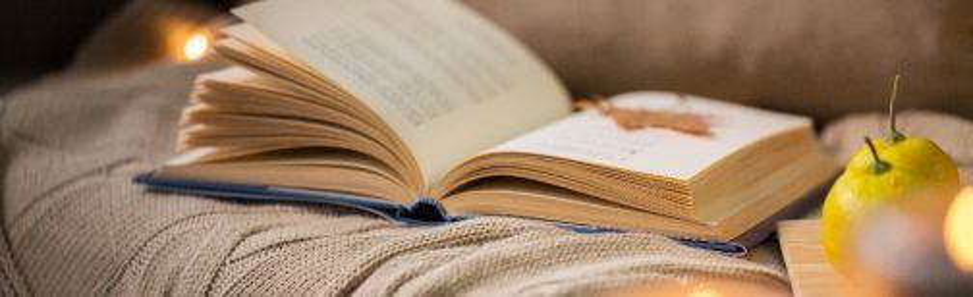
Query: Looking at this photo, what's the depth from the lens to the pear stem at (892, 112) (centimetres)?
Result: 77.1 cm or so.
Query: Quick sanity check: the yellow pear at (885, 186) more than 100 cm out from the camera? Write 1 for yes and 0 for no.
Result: 0
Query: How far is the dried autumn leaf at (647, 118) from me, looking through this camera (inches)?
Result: Looks like 37.7 in.
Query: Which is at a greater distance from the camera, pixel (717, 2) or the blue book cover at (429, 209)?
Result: Pixel (717, 2) is more distant.
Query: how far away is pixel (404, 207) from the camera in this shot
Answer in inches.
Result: It's about 35.6 in away.
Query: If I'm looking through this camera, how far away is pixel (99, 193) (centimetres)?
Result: 98.4 cm.
